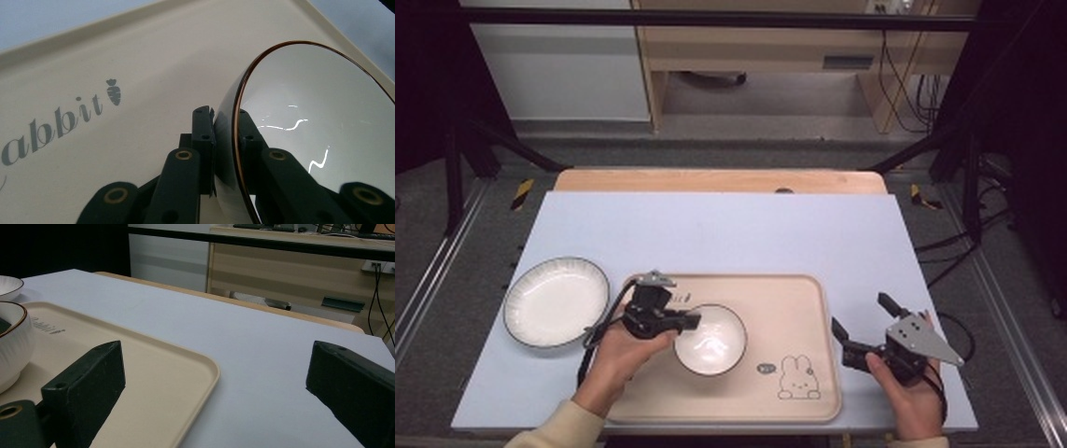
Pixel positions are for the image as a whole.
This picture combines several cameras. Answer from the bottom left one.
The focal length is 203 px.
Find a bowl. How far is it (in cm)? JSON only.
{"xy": [14, 345], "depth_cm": 17.0}
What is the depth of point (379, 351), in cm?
30.7
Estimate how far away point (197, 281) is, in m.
1.560
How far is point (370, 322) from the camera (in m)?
1.181
